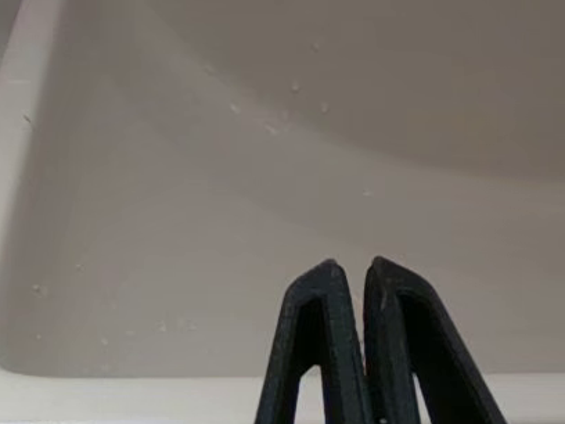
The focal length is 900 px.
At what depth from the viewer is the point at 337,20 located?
0.479 metres

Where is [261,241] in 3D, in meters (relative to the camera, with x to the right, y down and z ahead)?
(-0.010, 0.014, 0.396)

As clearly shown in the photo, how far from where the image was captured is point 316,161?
48.7 centimetres

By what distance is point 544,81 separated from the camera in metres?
0.502

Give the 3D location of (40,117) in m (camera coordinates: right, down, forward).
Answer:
(-0.070, -0.027, 0.266)

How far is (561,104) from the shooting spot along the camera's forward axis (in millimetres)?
506

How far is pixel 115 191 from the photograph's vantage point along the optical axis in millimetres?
337

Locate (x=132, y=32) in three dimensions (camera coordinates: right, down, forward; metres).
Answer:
(-0.073, -0.085, 0.450)

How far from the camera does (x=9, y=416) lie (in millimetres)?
166

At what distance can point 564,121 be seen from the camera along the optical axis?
50.7 centimetres

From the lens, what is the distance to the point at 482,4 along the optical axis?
1.598 feet

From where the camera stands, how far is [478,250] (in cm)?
45.6
